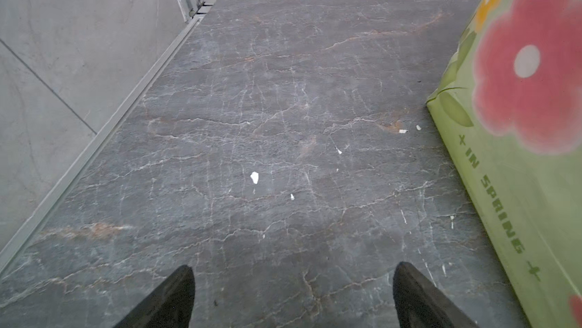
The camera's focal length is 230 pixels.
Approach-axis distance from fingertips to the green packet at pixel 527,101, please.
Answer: roughly 3.7 centimeters
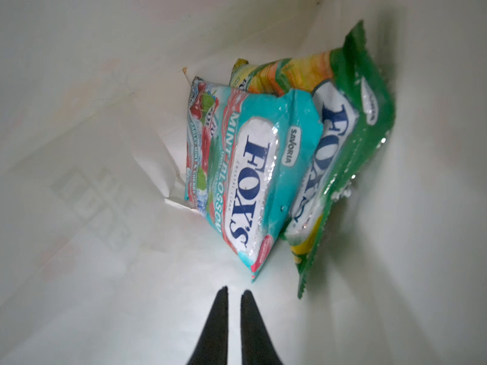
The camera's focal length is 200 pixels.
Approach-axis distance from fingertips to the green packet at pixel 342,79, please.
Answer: roughly 4.4 centimeters
